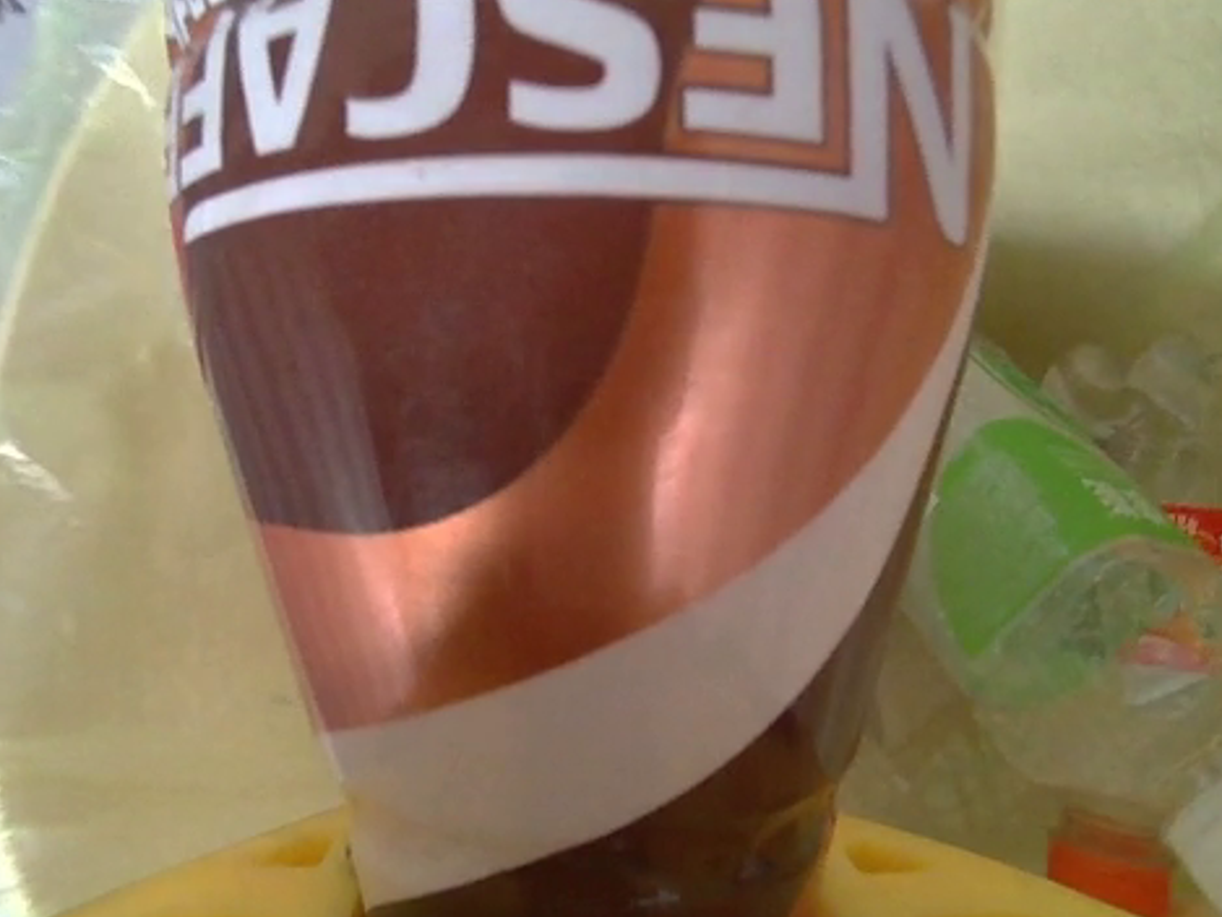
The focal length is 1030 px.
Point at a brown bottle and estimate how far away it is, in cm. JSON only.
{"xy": [590, 436], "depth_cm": 5.6}
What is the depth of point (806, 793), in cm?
6.7
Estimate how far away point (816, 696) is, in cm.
6.4
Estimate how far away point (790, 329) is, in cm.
5.7
